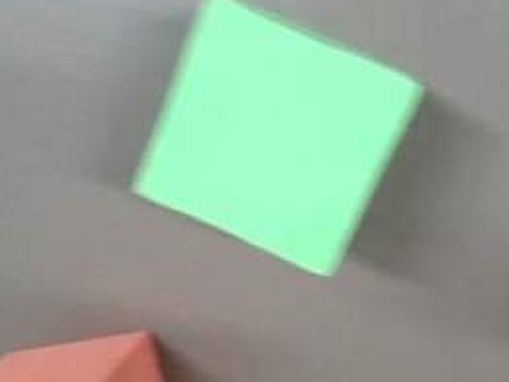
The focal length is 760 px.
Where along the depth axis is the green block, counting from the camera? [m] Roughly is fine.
around 0.21 m
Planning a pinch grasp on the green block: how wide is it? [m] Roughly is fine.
around 0.06 m
